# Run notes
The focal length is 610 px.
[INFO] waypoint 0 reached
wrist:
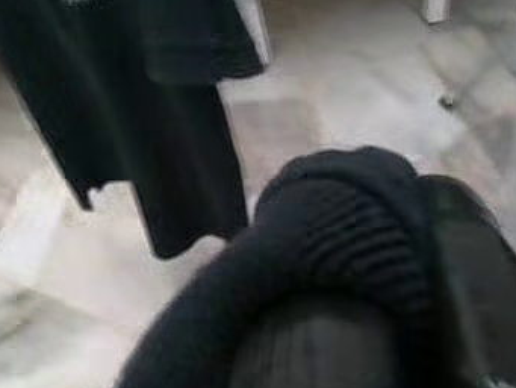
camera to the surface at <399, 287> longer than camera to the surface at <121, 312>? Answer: no
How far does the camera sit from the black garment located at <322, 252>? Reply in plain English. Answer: Relative to the camera, the black garment located at <322, 252> sits at a depth of 62 millimetres.
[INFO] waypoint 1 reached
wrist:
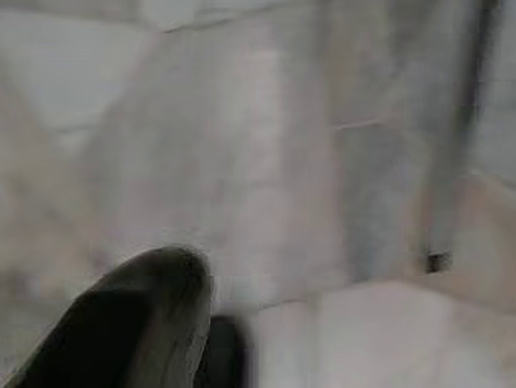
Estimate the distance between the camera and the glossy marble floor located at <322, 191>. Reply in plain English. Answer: The z-distance from the camera to the glossy marble floor located at <322, 191> is 639 millimetres.
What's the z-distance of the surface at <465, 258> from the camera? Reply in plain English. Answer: The camera sees the surface at <465, 258> at a depth of 629 millimetres.
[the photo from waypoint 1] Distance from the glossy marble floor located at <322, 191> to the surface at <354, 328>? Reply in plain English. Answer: Straight-line distance, the surface at <354, 328> to the glossy marble floor located at <322, 191>: 147 millimetres.
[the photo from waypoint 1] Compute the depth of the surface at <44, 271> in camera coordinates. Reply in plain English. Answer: The surface at <44, 271> is at a depth of 650 millimetres.
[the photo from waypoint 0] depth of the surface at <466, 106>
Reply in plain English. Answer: The camera is separated from the surface at <466, 106> by 1098 millimetres.
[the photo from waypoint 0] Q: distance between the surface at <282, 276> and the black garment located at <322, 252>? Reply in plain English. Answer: The real-world distance between the surface at <282, 276> and the black garment located at <322, 252> is approximately 5 millimetres.
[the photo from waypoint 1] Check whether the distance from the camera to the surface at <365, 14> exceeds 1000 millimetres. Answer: no
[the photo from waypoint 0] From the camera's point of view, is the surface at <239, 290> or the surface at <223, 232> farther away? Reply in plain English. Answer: Between the surface at <223, 232> and the surface at <239, 290>, the one lying at greater depth is the surface at <223, 232>.
